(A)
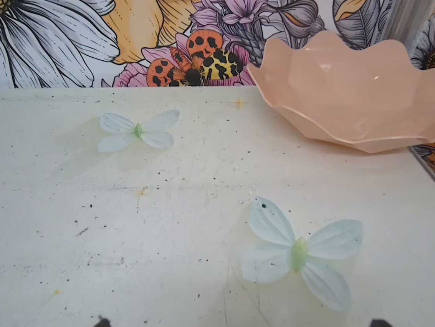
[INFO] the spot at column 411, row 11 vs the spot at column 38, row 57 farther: The spot at column 38, row 57.
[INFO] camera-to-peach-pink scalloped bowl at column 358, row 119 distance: 33.9 centimeters.
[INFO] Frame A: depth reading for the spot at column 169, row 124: 35.1 centimeters.
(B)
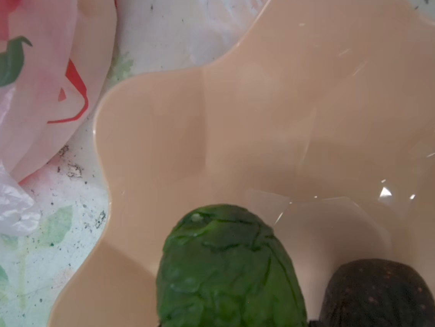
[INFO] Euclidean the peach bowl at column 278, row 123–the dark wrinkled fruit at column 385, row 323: 9.8 centimeters.
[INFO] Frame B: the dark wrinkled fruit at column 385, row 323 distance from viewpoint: 9.8 centimeters.
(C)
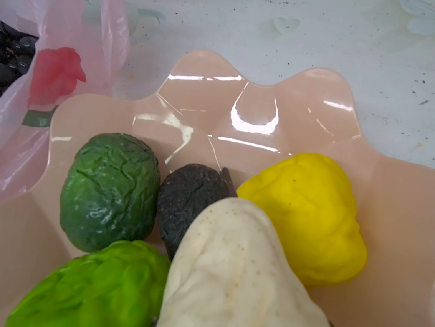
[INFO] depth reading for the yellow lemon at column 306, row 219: 11.2 centimeters.
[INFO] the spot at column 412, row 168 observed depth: 12.8 centimeters.
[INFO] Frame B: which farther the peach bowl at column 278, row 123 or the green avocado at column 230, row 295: The peach bowl.
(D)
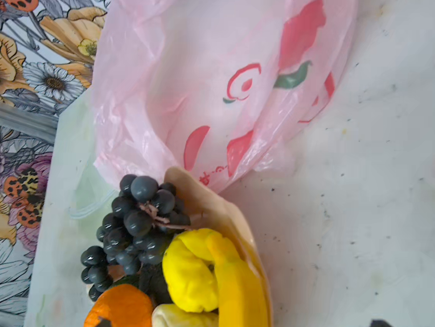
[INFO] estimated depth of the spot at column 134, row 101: 31.9 centimeters.
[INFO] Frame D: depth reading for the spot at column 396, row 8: 21.6 centimeters.
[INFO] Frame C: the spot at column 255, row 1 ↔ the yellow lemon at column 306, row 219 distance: 34.6 centimeters.
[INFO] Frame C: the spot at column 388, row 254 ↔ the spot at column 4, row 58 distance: 37.3 centimeters.
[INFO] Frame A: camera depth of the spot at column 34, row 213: 25.2 centimeters.
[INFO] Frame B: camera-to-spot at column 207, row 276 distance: 7.4 centimeters.
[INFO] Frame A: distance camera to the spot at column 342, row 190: 25.5 centimeters.
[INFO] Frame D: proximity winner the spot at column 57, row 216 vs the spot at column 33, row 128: The spot at column 57, row 216.
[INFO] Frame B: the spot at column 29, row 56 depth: 12.1 centimeters.
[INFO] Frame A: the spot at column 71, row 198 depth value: 26.4 centimeters.
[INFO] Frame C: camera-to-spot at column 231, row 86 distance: 19.8 centimeters.
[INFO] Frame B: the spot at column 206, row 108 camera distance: 12.6 centimeters.
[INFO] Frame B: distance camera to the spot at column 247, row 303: 7.1 centimeters.
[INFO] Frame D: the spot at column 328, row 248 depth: 20.0 centimeters.
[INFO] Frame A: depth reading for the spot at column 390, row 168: 27.6 centimeters.
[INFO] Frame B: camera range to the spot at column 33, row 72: 12.6 centimeters.
